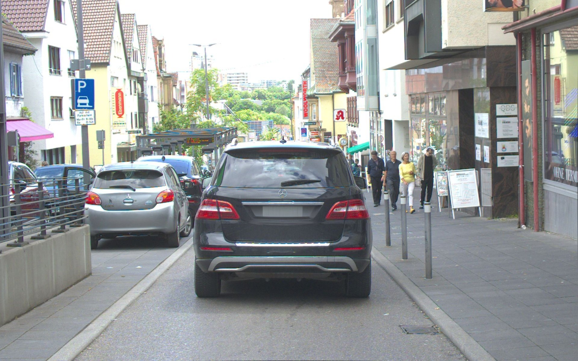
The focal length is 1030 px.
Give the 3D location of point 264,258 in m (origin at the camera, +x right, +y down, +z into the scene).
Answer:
(-0.23, 0.81, 10.37)

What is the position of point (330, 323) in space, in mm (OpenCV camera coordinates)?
(413, 1371, 9711)

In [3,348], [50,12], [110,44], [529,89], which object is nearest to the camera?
[3,348]

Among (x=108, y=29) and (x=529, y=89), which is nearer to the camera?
(x=529, y=89)

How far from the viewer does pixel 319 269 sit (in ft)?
33.7

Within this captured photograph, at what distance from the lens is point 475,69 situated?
24199 mm

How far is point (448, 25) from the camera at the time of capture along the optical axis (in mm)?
22477

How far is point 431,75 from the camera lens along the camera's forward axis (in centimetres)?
3141

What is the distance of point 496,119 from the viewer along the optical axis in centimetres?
2222

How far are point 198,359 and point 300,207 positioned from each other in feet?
9.34

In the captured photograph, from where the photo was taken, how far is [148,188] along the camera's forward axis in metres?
17.4

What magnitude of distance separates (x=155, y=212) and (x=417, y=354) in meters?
9.69

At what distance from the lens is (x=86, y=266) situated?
1261cm

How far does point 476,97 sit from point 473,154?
1416mm

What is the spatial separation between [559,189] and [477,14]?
587cm

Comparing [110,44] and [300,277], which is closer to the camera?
[300,277]

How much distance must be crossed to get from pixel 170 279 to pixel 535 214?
817cm

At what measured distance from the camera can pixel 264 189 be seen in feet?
34.6

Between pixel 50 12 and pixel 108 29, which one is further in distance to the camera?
pixel 108 29

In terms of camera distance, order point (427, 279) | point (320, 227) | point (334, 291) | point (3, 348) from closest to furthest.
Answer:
point (3, 348)
point (320, 227)
point (334, 291)
point (427, 279)

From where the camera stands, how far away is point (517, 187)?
21968 mm

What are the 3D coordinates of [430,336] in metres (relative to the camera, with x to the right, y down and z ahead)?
(1.26, 1.40, 9.07)

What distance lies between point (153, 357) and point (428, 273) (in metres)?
6.30
